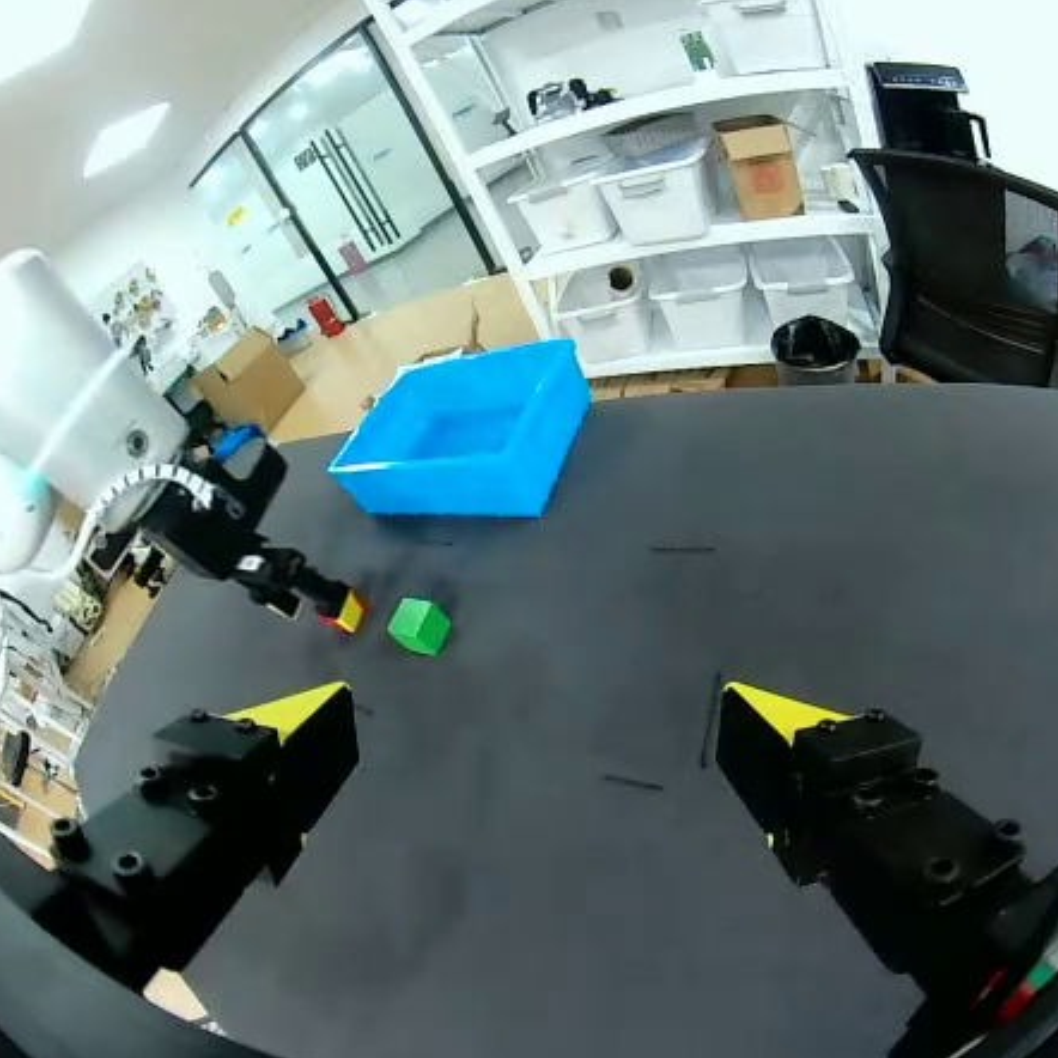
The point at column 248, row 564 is 0.125 m above the table.
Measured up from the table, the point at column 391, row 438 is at 0.034 m.
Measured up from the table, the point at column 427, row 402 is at 0.030 m.
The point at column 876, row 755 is 0.187 m above the table.
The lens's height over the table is 0.275 m.
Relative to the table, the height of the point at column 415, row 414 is 0.028 m.
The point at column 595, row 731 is 0.000 m above the table.
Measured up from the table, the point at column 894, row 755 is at 0.185 m.
